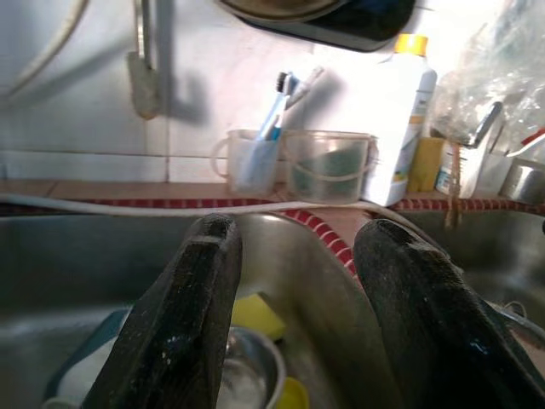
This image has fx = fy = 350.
depth check: the spot at [270, 30] vs the spot at [44, 72], which is farther spot at [270, 30]
How far into the scene is the spot at [236, 48], counting from the camera in centimeters? Digits only. 43.9
Need depth of the spot at [27, 99] from the camera. I need it in centimeters. Digits only. 38.8
